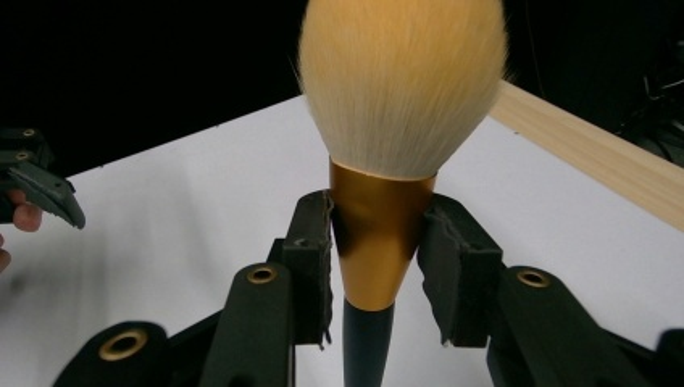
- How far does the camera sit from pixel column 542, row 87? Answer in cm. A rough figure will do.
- That's 120 centimeters.
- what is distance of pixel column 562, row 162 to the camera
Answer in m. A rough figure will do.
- About 0.31 meters.
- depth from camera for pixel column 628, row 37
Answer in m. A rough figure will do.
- Somewhere near 0.97 meters.
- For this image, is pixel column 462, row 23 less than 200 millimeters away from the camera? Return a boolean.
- true
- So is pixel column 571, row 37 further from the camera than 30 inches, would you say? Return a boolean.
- true
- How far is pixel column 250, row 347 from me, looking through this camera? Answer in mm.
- Around 49 millimeters.
